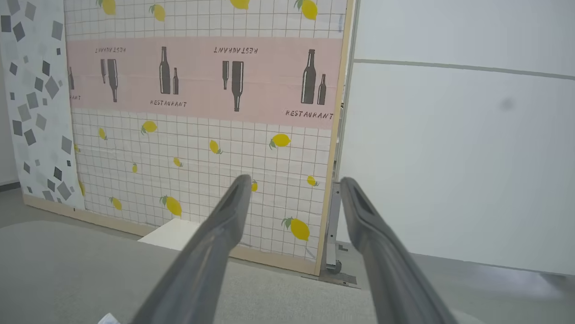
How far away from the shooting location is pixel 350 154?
1006mm

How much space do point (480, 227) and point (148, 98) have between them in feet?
5.025

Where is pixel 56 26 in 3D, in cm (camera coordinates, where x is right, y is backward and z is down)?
(-108.9, -100.3, -64.1)

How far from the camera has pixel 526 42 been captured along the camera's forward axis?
2.616ft

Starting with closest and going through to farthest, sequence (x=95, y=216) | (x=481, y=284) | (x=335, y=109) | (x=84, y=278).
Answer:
(x=84, y=278)
(x=335, y=109)
(x=481, y=284)
(x=95, y=216)

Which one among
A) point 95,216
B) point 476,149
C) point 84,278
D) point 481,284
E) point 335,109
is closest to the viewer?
point 84,278

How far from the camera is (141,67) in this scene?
0.948 m

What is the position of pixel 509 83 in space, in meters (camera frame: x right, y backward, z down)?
(0.850, -0.830, -0.300)

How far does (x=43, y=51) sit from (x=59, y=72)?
15.2 centimetres

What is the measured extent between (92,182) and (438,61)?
5.601 ft

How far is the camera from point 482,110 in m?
0.867

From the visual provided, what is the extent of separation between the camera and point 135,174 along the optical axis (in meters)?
1.069

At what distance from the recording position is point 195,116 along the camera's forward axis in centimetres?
93.9

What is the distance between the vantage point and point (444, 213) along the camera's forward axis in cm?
96.5

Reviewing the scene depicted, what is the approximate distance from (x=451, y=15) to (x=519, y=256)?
104.4 centimetres

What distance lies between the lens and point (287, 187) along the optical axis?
91.1cm

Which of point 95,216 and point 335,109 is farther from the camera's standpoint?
point 95,216

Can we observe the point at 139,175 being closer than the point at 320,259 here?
No

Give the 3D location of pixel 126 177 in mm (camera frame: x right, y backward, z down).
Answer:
(-782, -1088, 77)

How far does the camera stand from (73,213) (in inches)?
49.14

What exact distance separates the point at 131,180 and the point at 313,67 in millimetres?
988

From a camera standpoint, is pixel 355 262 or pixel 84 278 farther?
pixel 355 262

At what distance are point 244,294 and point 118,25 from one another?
1.166m
